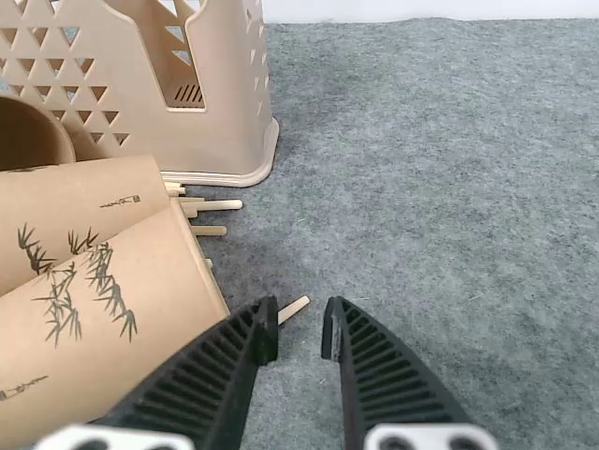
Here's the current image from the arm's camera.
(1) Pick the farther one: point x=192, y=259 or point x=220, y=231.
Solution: point x=220, y=231
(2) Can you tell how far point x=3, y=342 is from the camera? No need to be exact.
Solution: approx. 14 centimetres
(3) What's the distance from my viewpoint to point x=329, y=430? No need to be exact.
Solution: approx. 18 centimetres
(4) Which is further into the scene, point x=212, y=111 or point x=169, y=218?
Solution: point x=212, y=111
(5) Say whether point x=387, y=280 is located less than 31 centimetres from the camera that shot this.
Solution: yes
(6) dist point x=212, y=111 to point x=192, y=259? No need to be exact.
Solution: approx. 11 centimetres
